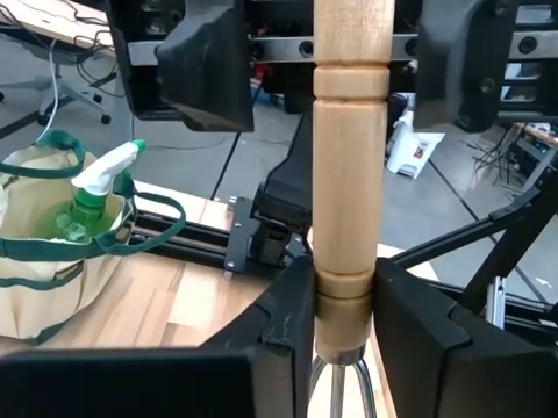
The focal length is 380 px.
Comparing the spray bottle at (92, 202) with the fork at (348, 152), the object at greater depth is the spray bottle.
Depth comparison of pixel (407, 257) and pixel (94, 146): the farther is pixel (94, 146).
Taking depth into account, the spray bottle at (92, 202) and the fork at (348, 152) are 40.3 cm apart.
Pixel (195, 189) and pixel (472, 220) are 253.4 cm apart.
